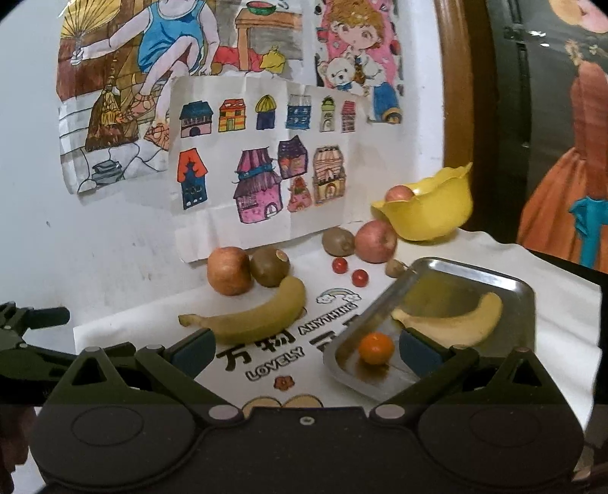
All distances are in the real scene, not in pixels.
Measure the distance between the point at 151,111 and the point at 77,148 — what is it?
0.352 feet

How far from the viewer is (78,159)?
24.5 centimetres

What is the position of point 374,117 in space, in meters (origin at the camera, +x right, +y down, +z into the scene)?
(0.140, -0.295, 0.520)

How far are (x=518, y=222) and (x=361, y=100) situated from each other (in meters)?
0.616

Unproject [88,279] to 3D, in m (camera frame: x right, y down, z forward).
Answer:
(-0.295, 0.023, 0.301)

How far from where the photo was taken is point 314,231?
50.8cm

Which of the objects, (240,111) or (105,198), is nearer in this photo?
(105,198)

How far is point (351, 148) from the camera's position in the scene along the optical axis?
1.664ft

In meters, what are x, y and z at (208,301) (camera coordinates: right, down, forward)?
(-0.135, 0.054, 0.371)

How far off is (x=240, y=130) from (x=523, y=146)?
0.770 meters

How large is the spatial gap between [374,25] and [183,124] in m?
0.453

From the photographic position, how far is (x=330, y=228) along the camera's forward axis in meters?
0.495

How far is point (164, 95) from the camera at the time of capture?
28.7 cm

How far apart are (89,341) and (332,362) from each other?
306 mm

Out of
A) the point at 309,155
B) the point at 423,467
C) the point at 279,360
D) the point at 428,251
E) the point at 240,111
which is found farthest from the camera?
the point at 428,251

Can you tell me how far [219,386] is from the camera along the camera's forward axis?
24.2cm

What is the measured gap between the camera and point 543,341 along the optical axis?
0.817 feet

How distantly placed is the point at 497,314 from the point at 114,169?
1.631 ft

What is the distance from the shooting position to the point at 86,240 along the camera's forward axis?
0.944 feet

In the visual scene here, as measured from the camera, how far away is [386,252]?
44.4cm

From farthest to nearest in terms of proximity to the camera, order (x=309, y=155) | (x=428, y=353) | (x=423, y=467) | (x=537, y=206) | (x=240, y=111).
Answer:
(x=537, y=206) > (x=309, y=155) > (x=240, y=111) > (x=428, y=353) > (x=423, y=467)

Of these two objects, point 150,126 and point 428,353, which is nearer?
point 428,353
